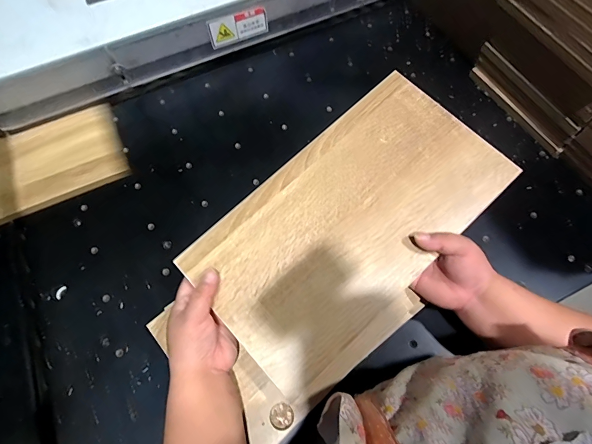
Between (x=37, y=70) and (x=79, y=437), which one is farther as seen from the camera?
(x=37, y=70)

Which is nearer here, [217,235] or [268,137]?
[217,235]

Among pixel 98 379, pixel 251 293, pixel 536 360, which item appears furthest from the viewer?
pixel 98 379

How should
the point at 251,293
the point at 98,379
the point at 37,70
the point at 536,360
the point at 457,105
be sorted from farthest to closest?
the point at 457,105 → the point at 37,70 → the point at 98,379 → the point at 251,293 → the point at 536,360

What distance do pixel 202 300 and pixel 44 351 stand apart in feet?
0.852

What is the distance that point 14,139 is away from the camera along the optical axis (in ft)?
1.863

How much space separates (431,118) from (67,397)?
0.558 metres

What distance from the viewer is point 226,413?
0.337 metres

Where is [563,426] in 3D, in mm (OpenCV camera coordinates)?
(158, 120, 207)

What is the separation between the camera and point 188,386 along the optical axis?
1.097 feet

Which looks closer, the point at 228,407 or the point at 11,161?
the point at 228,407

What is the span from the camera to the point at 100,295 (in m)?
0.475

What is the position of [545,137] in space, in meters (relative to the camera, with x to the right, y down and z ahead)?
(0.378, -0.128, 0.534)

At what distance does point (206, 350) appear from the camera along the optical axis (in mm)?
355

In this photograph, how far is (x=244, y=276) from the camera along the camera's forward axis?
0.390 m

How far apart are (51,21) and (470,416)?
28.26 inches

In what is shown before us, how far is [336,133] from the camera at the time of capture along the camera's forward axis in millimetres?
435

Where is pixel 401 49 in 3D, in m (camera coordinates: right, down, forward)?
(0.193, -0.314, 0.642)

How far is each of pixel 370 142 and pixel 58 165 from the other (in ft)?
1.571

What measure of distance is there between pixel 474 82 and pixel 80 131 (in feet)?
2.179

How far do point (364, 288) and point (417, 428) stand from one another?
159mm

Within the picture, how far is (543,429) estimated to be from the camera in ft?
0.685

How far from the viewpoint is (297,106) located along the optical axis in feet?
1.972
